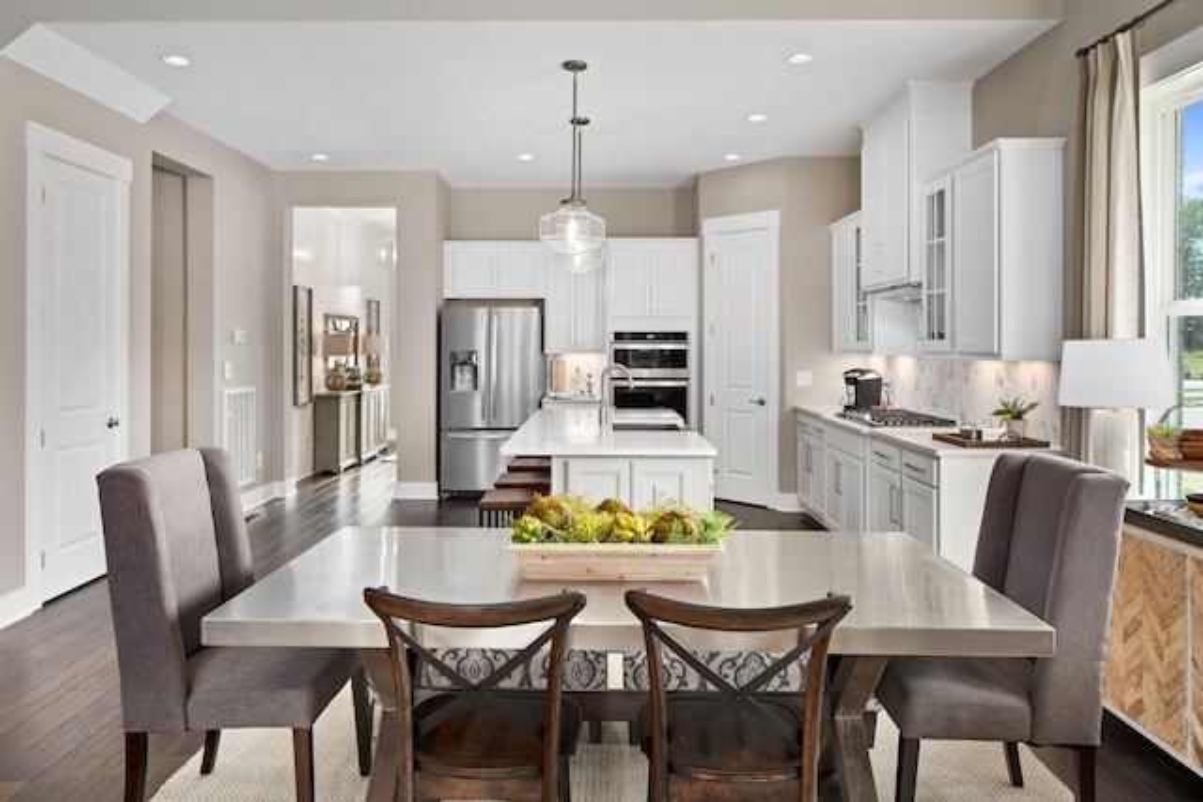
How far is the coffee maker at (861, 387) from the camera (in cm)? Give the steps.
Edges: (863, 368), (863, 411)
Physical size ≈ 30.3 cm
Size in the image = 411 - 368 = 43 px
Focal length ≈ 840 px
Distance from the camera = focal length × physical size / size in the image = 840 × 30.3 / 43 = 591.9 cm
